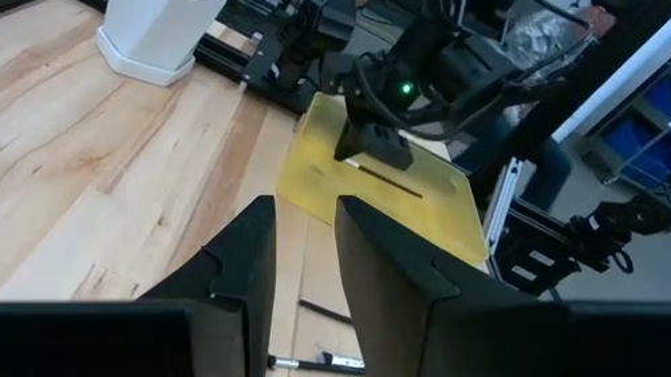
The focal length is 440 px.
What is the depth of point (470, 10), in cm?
41.3
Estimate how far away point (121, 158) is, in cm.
44.2
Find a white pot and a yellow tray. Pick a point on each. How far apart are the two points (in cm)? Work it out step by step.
White pot: pixel (160, 16), depth ≈ 50.6 cm
Yellow tray: pixel (422, 195), depth ≈ 63.0 cm
Difference in the image plane ≈ 41.6 cm
Depth difference = 63.0 - 50.6 = 12.4 cm
Straight-line distance = sqrt(difference in the image plane^2 + depth difference^2) = sqrt(41.6^2 + 12.4^2) = 43.4 cm
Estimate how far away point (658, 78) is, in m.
4.03
